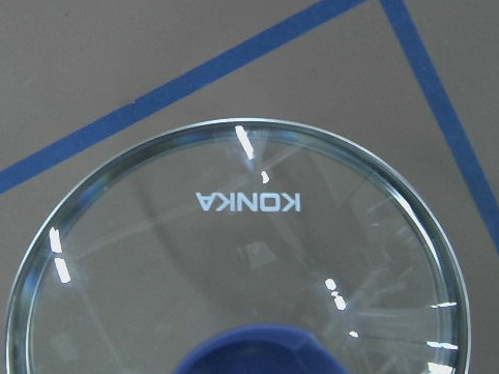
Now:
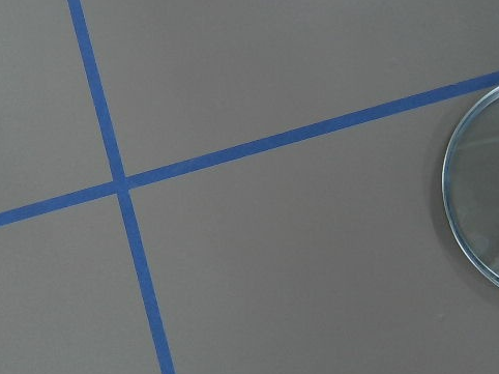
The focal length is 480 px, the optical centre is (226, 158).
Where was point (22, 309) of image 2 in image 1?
out of view
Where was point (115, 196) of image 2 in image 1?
out of view
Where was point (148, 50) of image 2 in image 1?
out of view
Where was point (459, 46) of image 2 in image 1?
[130, 35]
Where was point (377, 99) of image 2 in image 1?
[25, 147]
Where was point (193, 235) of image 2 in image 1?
out of view
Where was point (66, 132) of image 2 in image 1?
out of view
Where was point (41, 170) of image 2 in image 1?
out of view
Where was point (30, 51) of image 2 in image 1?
out of view
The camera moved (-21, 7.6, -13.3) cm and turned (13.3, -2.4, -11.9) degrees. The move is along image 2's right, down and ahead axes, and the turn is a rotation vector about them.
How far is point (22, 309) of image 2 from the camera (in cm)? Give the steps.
Match in image 1: out of view, so can't triangulate
Estimated depth ≈ 37.3 cm
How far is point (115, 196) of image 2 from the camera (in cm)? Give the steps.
Match in image 1: out of view, so can't triangulate
Estimated depth ≈ 37.7 cm
